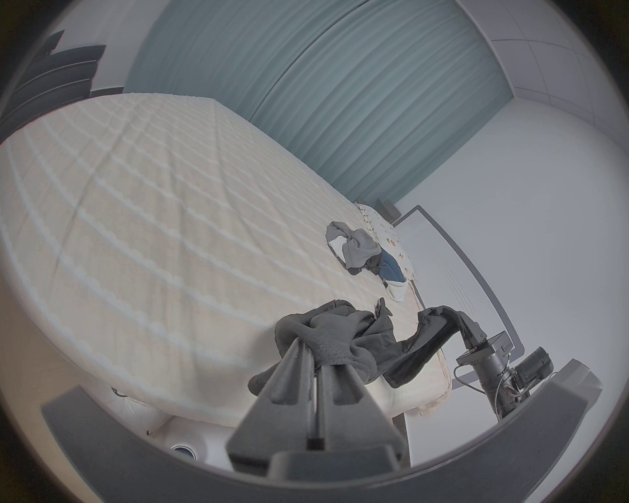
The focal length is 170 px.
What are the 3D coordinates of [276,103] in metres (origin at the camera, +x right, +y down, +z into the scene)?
(-0.312, -1.252, 1.135)

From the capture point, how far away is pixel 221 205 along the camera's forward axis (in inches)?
14.72

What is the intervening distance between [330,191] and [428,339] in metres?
1.125

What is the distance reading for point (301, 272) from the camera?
433 millimetres

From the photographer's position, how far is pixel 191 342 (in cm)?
18.0

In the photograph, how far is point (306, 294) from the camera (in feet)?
1.297

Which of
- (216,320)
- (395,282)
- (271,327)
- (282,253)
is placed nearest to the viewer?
(216,320)

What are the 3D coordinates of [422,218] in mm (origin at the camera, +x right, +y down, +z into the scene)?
(991, -302, 1381)

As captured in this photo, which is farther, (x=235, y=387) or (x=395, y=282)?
(x=395, y=282)

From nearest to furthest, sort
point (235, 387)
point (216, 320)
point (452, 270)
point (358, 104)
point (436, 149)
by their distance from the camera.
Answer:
point (235, 387) → point (216, 320) → point (452, 270) → point (358, 104) → point (436, 149)

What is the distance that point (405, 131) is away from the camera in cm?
129.1

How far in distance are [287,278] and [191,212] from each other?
9.98 inches

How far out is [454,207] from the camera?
1.165 metres

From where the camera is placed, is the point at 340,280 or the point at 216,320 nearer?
the point at 216,320

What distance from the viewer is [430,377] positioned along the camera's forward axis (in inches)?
21.54

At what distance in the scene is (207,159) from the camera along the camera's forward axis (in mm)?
429

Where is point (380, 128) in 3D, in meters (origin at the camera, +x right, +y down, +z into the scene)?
(0.613, -1.126, 1.289)

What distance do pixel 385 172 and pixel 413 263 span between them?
3.208 ft

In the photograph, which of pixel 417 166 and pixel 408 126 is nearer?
pixel 408 126

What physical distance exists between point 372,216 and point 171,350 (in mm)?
1406

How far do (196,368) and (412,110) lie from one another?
204.4 centimetres

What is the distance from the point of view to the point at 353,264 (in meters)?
0.589

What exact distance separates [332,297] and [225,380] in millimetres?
329
